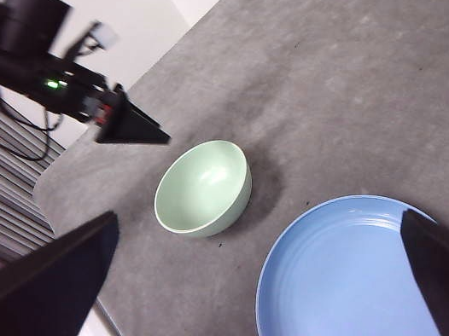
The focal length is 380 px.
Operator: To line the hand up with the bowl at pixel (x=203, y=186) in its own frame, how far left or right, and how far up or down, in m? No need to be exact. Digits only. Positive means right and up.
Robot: [-0.08, -0.21]
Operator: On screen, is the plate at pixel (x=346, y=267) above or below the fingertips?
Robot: below
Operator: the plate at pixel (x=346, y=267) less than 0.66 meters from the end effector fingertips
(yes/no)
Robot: yes
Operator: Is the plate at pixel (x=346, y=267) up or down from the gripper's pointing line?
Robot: down
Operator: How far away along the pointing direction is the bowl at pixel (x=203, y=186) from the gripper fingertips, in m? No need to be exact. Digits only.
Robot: 0.39
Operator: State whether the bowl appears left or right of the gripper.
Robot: left
